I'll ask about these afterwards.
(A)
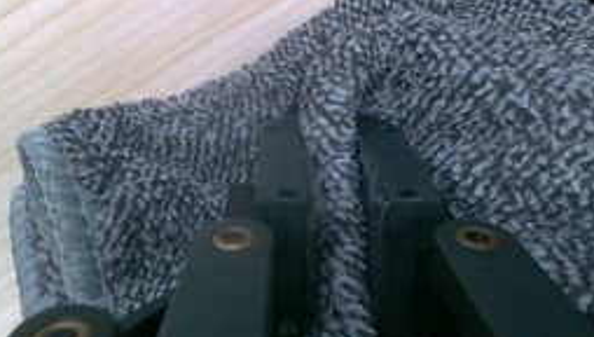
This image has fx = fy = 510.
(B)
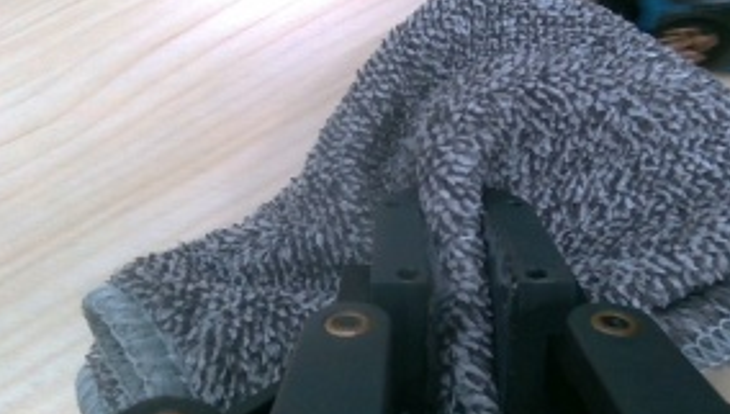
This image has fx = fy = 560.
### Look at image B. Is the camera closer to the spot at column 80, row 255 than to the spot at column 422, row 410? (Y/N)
N

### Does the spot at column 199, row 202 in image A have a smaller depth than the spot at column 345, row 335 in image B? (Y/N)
N

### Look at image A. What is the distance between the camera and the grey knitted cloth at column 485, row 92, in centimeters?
8.7

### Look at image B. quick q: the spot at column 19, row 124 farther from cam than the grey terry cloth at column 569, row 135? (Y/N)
Y

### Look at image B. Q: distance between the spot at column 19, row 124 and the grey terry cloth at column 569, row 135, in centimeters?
15.6

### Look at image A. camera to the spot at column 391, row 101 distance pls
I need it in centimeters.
9.3

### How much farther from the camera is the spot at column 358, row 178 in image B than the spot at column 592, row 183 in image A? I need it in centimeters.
2.7

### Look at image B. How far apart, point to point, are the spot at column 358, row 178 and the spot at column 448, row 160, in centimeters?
2.1

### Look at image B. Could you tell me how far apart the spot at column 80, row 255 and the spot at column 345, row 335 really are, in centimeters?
11.1

